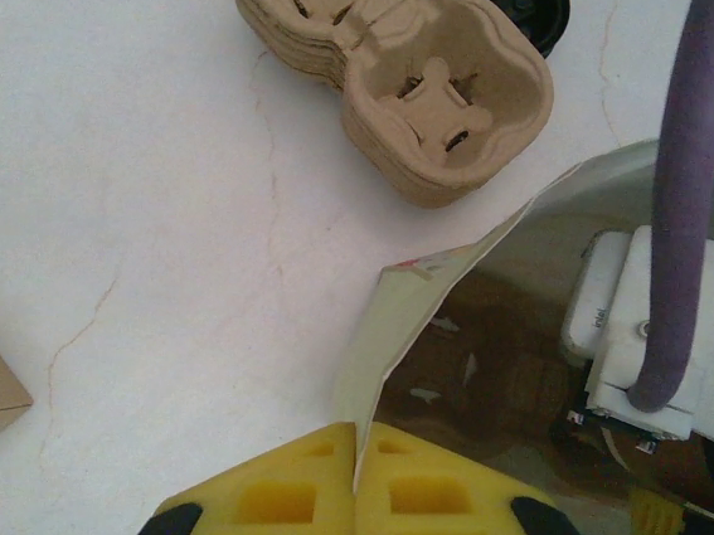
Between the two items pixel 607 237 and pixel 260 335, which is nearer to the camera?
pixel 607 237

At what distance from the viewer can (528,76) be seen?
0.285 meters

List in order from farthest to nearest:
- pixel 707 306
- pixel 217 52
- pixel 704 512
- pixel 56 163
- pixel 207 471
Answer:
pixel 217 52 → pixel 56 163 → pixel 207 471 → pixel 704 512 → pixel 707 306

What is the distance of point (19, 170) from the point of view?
0.330 metres

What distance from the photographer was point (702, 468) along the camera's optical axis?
0.167 metres

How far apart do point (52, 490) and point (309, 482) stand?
0.312 metres

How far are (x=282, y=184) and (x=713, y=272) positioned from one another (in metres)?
0.267

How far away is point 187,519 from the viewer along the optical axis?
0.197 ft

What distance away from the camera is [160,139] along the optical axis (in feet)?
1.123

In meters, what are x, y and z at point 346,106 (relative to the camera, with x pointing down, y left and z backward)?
(-0.091, 0.006, -0.279)

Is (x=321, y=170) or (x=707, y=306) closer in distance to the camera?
(x=707, y=306)

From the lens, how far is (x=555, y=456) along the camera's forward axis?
286mm

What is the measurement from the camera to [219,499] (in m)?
0.065

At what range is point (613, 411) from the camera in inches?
4.70

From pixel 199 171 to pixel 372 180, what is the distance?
0.395 feet

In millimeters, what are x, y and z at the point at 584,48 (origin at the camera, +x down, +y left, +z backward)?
(-170, -176, -382)

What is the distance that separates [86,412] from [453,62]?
322 mm

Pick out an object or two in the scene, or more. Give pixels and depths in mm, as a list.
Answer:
- table (134, 152): 339 mm
